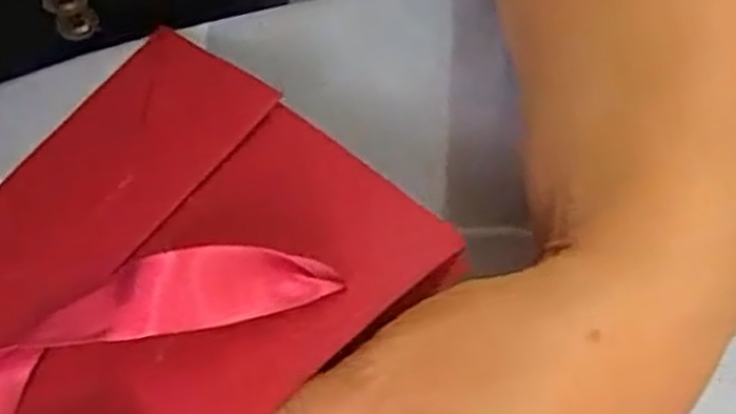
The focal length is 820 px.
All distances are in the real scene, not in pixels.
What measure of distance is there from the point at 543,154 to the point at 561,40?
0.04 m

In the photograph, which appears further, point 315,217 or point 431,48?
point 431,48

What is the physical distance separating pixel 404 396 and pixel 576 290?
1.72 inches

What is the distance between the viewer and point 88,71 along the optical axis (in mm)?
305

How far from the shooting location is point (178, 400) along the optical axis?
0.20 m

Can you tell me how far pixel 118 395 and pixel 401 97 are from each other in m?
0.15

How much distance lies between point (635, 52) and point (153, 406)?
0.513ft

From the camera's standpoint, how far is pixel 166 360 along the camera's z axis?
208 millimetres

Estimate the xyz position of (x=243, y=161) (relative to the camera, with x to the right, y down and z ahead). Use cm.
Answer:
(-3.8, -1.4, 24.3)

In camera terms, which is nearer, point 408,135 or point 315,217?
point 315,217

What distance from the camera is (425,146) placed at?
292mm

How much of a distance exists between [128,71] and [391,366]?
6.15 inches

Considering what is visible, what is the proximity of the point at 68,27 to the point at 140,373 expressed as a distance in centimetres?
13.6

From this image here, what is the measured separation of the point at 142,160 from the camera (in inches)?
9.80

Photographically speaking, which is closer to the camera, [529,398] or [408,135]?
[529,398]

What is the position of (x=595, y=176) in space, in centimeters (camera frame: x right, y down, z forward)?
(5.4, -0.7, 20.8)

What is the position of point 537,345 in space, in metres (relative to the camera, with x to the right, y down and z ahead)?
(0.035, 0.029, 0.177)

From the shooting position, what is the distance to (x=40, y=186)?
0.26 metres

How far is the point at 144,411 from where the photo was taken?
203mm

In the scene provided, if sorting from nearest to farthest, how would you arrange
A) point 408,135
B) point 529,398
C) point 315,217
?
point 529,398, point 315,217, point 408,135

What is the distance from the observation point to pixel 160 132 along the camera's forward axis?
0.837ft

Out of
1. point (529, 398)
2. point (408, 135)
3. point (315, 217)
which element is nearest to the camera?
point (529, 398)

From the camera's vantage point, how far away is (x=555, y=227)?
0.732 feet
